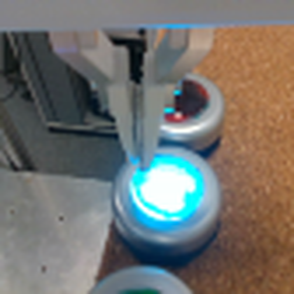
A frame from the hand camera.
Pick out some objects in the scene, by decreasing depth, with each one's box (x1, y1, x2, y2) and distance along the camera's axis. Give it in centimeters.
1. metal plate: [0, 172, 112, 294]; 72.0 cm
2. round silver button light: [161, 74, 224, 150]; 25.0 cm
3. round silver button light: [112, 147, 220, 256]; 20.8 cm

